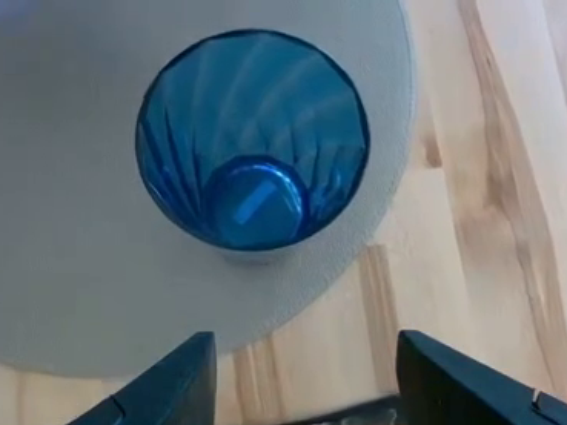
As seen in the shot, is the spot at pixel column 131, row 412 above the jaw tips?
No
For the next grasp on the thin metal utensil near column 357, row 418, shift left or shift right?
Right
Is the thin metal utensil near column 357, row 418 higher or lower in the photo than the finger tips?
Lower
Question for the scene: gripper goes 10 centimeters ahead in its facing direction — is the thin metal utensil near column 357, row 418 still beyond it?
Yes
